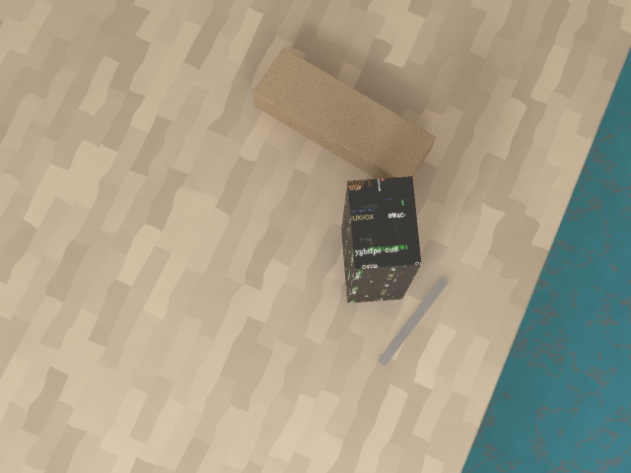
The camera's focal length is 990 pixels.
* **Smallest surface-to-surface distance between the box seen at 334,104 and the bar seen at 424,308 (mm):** 112
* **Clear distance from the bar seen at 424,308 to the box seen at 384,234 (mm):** 21
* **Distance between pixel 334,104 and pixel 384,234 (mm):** 264
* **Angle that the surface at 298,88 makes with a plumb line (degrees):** 90
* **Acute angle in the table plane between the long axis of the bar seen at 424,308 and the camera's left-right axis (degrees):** 52
